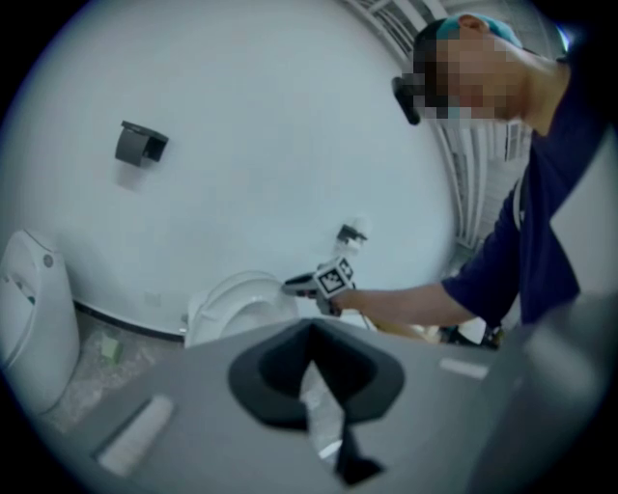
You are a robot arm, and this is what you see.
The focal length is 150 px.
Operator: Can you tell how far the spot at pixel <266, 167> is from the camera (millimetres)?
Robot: It's roughly 560 mm from the lens.
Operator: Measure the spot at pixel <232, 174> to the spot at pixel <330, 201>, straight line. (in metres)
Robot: 0.50 m
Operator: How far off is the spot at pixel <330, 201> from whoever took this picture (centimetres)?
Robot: 76 cm or so.
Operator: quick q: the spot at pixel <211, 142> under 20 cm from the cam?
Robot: Nope.
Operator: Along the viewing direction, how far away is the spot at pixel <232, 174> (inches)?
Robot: The spot at pixel <232, 174> sits about 20 in away.
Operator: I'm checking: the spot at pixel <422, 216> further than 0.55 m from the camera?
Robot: Yep.
